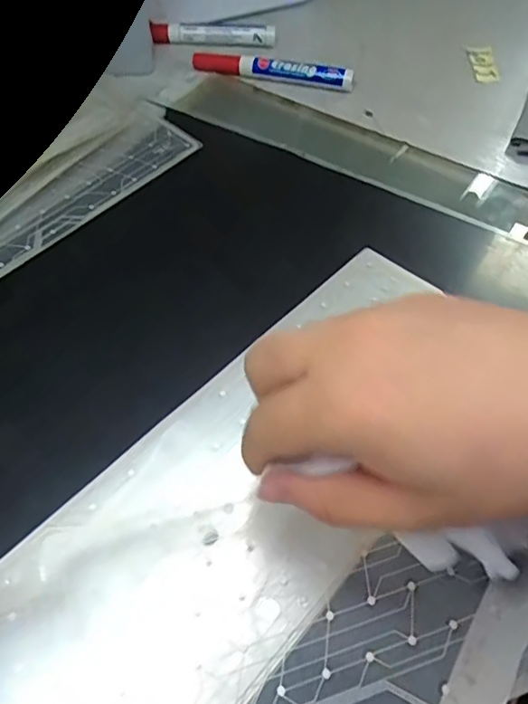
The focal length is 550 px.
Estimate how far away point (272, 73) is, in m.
0.465
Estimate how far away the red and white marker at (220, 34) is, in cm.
50.5
